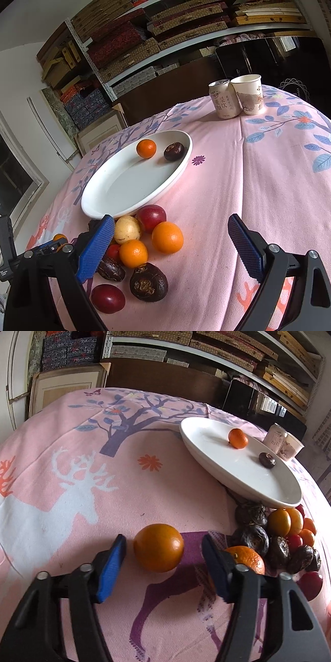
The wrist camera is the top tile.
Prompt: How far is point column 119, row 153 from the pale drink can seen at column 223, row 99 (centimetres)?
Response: approximately 29.7 centimetres

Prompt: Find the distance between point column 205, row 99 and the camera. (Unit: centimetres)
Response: approximately 52.8 centimetres

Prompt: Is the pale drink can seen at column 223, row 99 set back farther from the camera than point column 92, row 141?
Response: no

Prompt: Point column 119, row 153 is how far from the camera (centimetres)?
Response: approximately 41.1 centimetres

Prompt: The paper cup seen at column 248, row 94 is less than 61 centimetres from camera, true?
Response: yes

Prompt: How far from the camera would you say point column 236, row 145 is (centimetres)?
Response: approximately 25.5 centimetres

